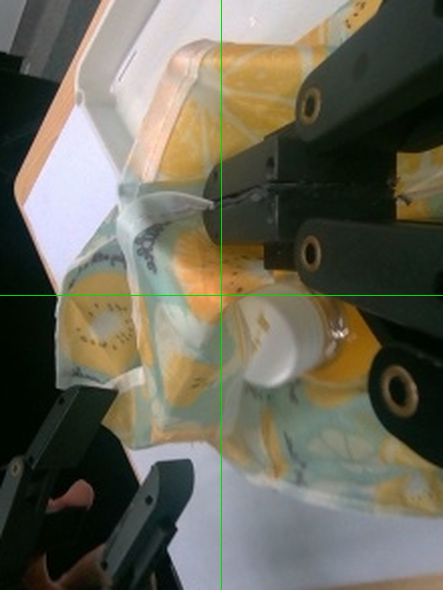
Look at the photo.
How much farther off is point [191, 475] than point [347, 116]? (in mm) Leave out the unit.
110

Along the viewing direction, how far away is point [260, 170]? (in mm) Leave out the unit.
83

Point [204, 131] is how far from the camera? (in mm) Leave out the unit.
144

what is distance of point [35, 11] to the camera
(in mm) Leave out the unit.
1505

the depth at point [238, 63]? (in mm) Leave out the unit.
130

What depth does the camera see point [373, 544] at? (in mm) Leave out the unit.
329

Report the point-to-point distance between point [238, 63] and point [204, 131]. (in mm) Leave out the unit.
25

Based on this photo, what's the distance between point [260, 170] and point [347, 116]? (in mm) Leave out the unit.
25

